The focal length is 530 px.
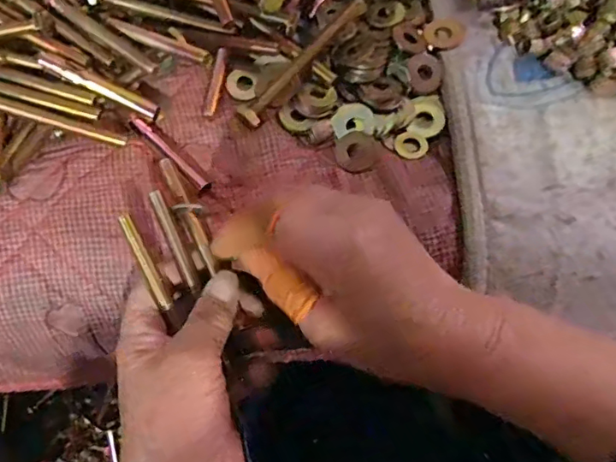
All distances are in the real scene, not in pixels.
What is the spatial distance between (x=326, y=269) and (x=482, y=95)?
0.608ft

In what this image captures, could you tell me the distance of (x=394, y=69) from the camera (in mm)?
351

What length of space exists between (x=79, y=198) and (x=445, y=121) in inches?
9.05

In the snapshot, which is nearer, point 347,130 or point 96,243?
point 96,243

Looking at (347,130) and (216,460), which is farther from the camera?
(347,130)

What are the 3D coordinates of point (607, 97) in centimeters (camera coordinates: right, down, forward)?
(17.6, -8.2, 36.3)

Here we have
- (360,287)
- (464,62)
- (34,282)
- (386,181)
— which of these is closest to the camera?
(360,287)

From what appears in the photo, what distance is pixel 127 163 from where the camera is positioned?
30.7 centimetres

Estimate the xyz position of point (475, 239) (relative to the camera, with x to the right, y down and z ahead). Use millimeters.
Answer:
(88, 4, 317)

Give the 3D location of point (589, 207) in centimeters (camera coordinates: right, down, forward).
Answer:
(15.0, -1.4, 33.0)

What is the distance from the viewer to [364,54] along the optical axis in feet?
1.145

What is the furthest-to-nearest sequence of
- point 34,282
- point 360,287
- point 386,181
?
point 386,181
point 34,282
point 360,287

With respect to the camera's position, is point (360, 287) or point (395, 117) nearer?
point (360, 287)

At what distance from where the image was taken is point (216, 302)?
261 mm

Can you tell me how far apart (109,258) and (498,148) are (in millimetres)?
236

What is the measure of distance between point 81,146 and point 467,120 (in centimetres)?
23.6

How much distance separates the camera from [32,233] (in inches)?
11.28

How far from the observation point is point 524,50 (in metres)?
0.371

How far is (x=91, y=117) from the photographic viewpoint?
11.92 inches

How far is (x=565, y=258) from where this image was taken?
0.319 metres

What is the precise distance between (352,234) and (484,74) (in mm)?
187

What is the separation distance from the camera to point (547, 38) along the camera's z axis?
37.0 centimetres

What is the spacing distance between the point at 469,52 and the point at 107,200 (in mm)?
249
